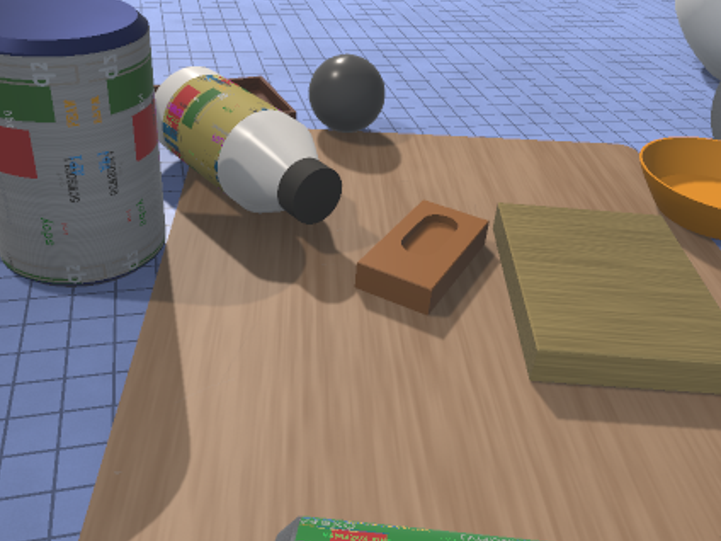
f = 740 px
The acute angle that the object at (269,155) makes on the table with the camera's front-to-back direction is 43 degrees.
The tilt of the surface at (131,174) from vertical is 0 degrees.
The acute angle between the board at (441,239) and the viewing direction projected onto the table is 26 degrees.
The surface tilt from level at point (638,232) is 0 degrees.
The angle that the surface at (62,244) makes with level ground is 90 degrees.
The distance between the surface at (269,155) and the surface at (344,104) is 0.11 m.
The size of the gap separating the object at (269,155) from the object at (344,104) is 0.05 m.
